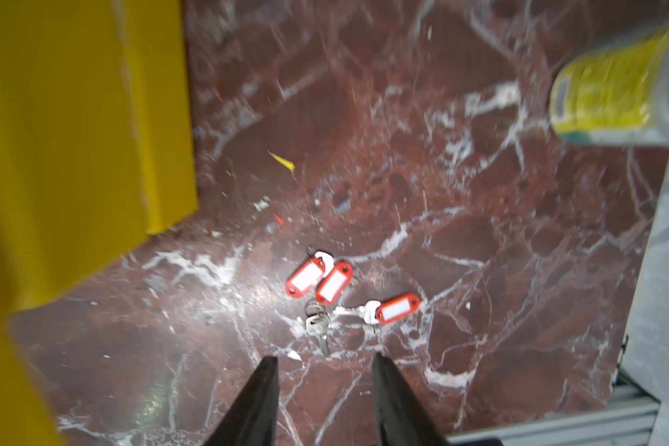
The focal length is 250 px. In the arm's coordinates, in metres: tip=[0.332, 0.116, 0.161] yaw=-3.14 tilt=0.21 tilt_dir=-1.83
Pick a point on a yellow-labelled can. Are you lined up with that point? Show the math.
Yellow-labelled can: pixel (611, 97)
Spot straight below the gripper: (316, 234)
Gap right in the picture ≈ 0.214 m
Gap up in the picture ≈ 0.111 m
Picture right, in the arm's axes = (cos(yaw), sin(yaw)) = (cos(-3.14), sin(-3.14)) = (-1.000, -0.002)
Picture up, in the arm's axes = (-sin(yaw), cos(yaw)) = (0.002, -1.000)
Move = gap right * picture right + gap up * picture up = 0.214 * (-1.000, -0.002) + 0.111 * (0.002, -1.000) = (-0.214, -0.111) m
Goal = tip + move = (0.332, 0.116) + (-0.214, -0.111) = (0.118, 0.005) m
Length of the move = sqrt((-0.214)^2 + (-0.111)^2) = 0.241 m
Lined up (within 0.02 m)? 0.241 >= 0.02, so no
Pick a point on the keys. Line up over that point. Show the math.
Keys: pixel (333, 284)
Spot straight below the gripper: (316, 234)
Gap right in the picture ≈ 0.017 m
Gap up in the picture ≈ -0.049 m
Picture right, in the arm's axes = (cos(yaw), sin(yaw)) = (cos(-3.14), sin(-3.14)) = (-1.000, -0.002)
Picture up, in the arm's axes = (-sin(yaw), cos(yaw)) = (0.002, -1.000)
Move = gap right * picture right + gap up * picture up = 0.017 * (-1.000, -0.002) + (-0.049) * (0.002, -1.000) = (-0.017, 0.049) m
Goal = tip + move = (0.332, 0.116) + (-0.017, 0.049) = (0.315, 0.165) m
Length of the move = sqrt((-0.017)^2 + 0.049^2) = 0.052 m
Lined up already (within 0.02 m)? 0.052 >= 0.02, so no
